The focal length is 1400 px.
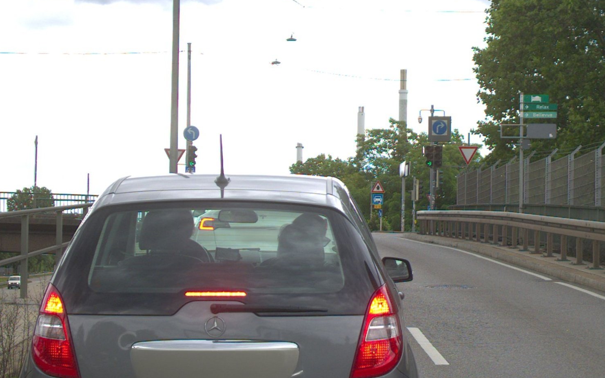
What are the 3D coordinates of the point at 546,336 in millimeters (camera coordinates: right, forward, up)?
(2490, 14193, -1491)

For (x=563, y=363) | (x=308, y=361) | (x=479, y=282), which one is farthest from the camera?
(x=479, y=282)

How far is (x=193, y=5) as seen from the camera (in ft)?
168

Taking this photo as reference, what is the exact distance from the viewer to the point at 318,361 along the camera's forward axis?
18.8ft

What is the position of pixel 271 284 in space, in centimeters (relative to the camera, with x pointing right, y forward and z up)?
(-13, 599, -41)

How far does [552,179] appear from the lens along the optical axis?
33.3 m

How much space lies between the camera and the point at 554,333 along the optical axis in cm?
1457

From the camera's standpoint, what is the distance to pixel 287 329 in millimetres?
5739

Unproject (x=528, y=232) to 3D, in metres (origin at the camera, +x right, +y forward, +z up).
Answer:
(5.10, 31.53, -0.98)

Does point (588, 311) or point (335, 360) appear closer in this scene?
point (335, 360)

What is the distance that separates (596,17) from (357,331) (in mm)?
31719

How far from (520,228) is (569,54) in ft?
16.1

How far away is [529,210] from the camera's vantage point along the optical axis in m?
34.6

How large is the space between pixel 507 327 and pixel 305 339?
969 centimetres

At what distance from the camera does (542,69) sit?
42.9 metres

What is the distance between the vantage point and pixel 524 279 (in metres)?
23.0

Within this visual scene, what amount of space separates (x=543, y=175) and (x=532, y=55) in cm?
700

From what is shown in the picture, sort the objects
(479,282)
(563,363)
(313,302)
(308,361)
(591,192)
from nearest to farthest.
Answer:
(308,361) → (313,302) → (563,363) → (479,282) → (591,192)

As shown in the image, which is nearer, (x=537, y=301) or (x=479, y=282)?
(x=537, y=301)

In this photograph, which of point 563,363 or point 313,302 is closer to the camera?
point 313,302

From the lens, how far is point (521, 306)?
17764mm

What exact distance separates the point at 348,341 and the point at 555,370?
633 cm

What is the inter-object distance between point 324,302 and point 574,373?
5.93 meters
